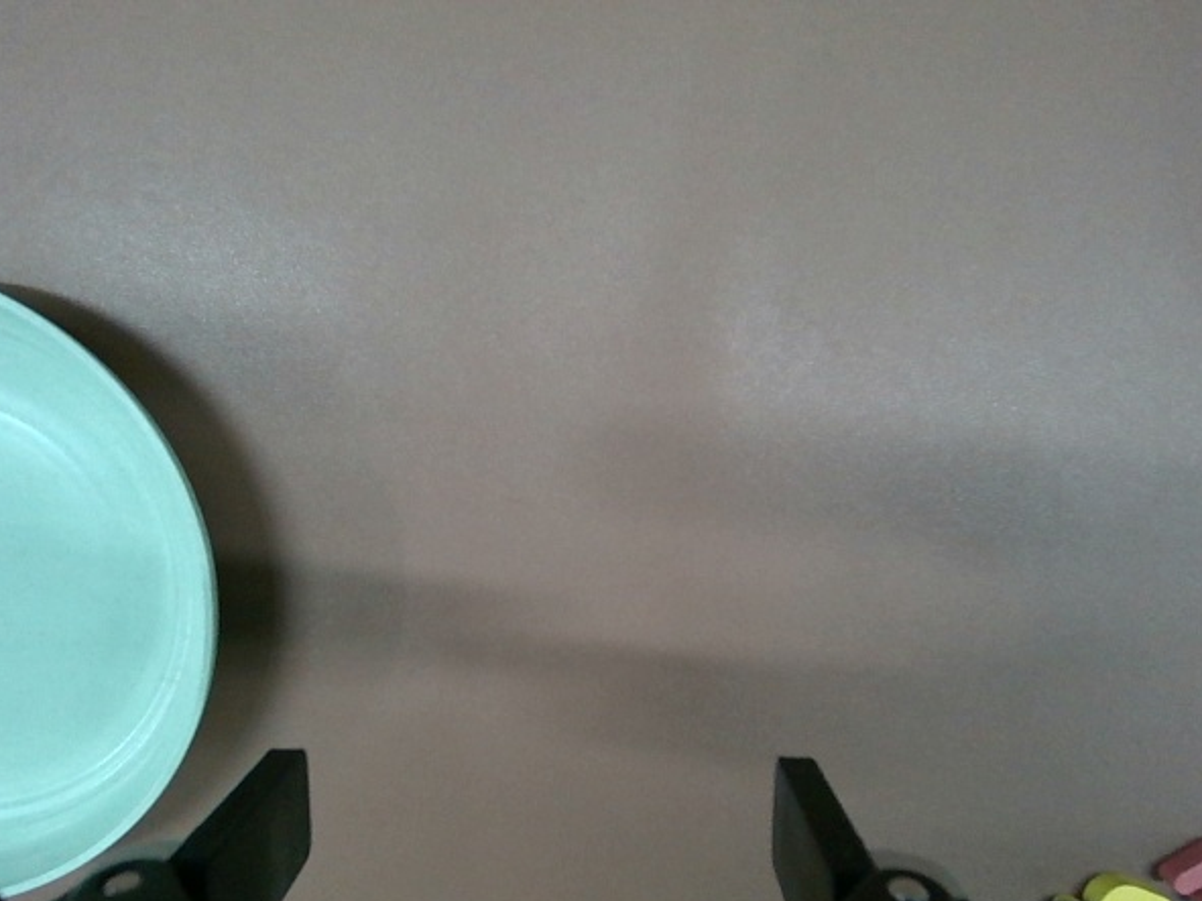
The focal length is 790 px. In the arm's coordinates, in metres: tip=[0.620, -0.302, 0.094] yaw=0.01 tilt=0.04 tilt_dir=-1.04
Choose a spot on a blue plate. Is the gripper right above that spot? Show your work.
Blue plate: at (72, 550)
Where the gripper would land: (555, 647)
Offset right in the image ≈ -0.155 m
Offset up in the image ≈ 0.037 m
Image right, in the arm's axes = (cos(yaw), sin(yaw)) = (cos(0.01), sin(0.01)) = (1.000, 0.010)
Image up, in the arm's axes = (-sin(yaw), cos(yaw)) = (-0.010, 1.000)
Move = offset right × image right + offset up × image up = -0.155 × (1.000, 0.010) + 0.037 × (-0.010, 1.000) = (-0.155, 0.035) m
New position = tip + move = (0.620, -0.302) + (-0.155, 0.035) = (0.465, -0.267) m
Distance to move = √((-0.155)² + 0.035²) = 0.159 m
Lined up (within 0.02 m)? 0.159 ≥ 0.02, so no
